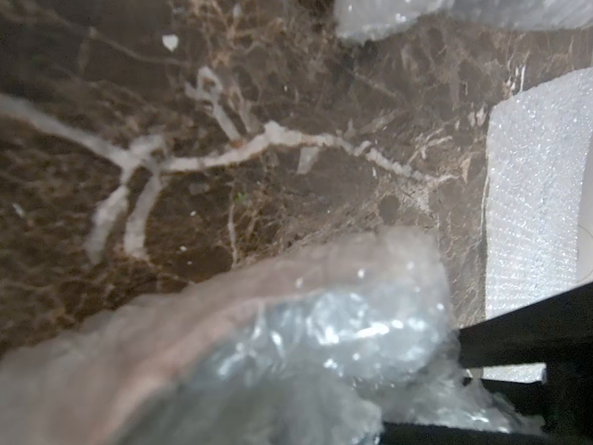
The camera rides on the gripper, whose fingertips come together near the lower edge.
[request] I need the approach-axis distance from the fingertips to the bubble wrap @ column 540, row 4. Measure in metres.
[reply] That'd be 0.067 metres.
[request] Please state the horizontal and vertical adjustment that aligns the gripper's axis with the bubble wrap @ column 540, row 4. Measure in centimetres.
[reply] The gripper should go 7.4 centimetres to the right and 10.6 centimetres up.
